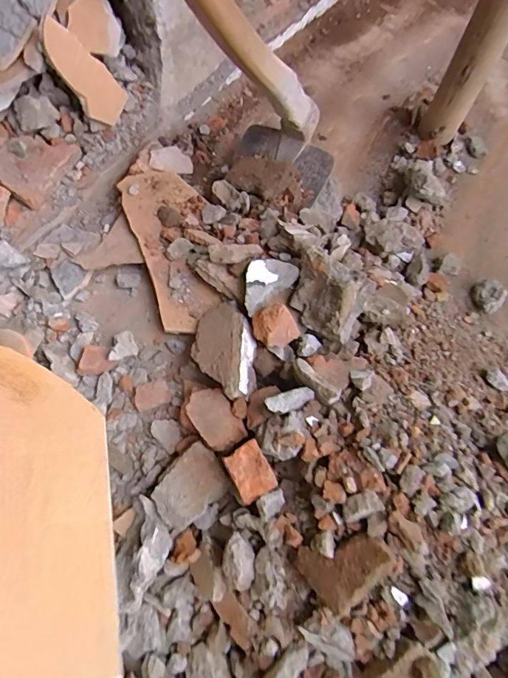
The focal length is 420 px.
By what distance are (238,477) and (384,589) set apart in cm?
18.5

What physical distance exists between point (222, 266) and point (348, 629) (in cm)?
46.0

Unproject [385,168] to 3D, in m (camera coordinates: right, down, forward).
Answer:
(0.236, -0.306, 0.760)

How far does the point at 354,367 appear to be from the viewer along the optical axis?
53.3 cm

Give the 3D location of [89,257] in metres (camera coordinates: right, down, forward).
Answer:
(-0.261, -0.130, 0.675)

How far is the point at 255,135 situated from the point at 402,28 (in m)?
0.46

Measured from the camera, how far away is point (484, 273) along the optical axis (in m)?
0.69

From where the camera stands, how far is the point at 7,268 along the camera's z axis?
662 mm

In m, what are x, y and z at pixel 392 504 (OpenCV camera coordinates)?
(0.144, 0.172, 0.441)

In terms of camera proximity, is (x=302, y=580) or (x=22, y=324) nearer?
(x=302, y=580)

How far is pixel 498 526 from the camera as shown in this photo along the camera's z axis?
440 millimetres

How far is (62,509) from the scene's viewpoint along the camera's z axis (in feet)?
1.31

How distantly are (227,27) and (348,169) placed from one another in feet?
1.40

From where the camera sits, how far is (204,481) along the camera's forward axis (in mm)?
505

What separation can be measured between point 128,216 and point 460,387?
556 millimetres

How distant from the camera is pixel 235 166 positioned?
0.69 m

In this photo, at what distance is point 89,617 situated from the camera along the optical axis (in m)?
0.36

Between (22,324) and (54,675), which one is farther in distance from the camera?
(22,324)

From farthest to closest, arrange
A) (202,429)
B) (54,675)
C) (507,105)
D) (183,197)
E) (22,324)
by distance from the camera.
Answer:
(507,105)
(183,197)
(22,324)
(202,429)
(54,675)

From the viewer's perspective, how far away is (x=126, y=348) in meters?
0.64

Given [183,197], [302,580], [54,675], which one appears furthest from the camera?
[183,197]

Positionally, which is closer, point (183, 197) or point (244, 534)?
point (244, 534)

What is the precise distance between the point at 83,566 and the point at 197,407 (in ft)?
0.72
